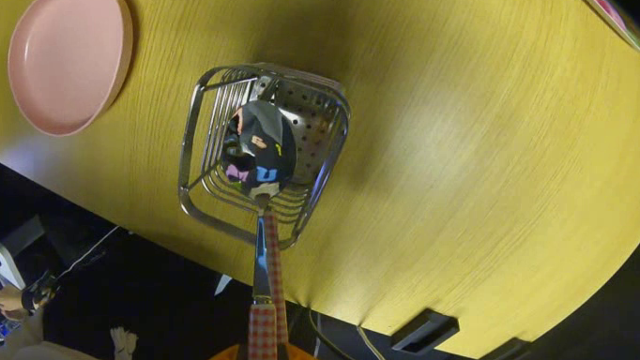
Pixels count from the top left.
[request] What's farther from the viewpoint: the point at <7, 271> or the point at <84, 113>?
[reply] Farther: the point at <7, 271>
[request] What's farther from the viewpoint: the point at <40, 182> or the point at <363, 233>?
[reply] Farther: the point at <40, 182>
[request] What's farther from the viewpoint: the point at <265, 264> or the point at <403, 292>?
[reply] Farther: the point at <403, 292>
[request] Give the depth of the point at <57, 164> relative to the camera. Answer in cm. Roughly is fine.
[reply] I'd say 30 cm.
